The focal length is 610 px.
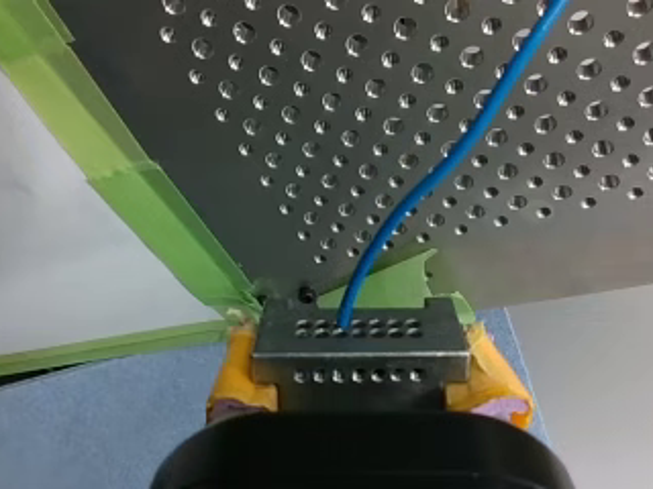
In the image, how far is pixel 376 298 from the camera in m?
0.352

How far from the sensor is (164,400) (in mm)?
491

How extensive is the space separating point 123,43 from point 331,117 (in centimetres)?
9.1

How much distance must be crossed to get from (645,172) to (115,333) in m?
0.353

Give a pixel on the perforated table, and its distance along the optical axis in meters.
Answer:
(627, 223), 0.293 meters

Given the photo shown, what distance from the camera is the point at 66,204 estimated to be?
34.3 cm

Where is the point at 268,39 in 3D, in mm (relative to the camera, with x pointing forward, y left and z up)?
(250, 23, 82)

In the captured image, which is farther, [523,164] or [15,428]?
[15,428]

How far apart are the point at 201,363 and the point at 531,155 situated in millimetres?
295

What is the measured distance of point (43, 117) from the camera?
29.7cm

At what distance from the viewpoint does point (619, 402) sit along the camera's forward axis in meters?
0.509

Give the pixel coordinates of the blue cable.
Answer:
(419,188)

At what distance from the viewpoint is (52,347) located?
0.472m

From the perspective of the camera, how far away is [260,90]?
26.8 centimetres

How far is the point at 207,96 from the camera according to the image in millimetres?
274

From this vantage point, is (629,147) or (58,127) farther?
(58,127)

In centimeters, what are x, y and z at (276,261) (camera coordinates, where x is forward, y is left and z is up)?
(35.2, 2.9, -1.0)

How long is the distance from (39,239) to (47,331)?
4.32 inches

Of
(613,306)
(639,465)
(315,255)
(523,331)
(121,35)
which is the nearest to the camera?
(121,35)
